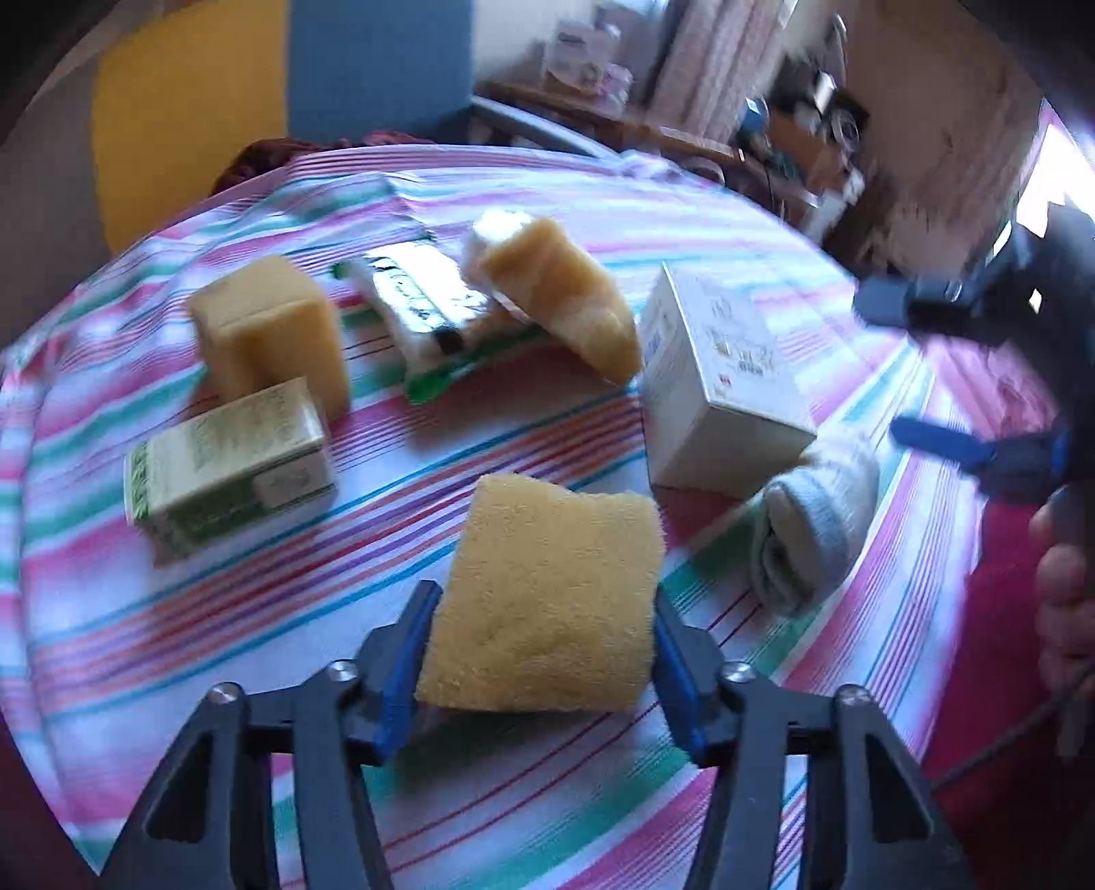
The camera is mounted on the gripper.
The real-world width of the yellow sponge is close to 0.052 m.
The rolled sock @ (x=808, y=519) and the striped tablecloth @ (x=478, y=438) sit about 0.122 m from each other.
Looking through the camera, the flat packet is about 0.163 m away.
The white box sits 0.132 m from the camera.
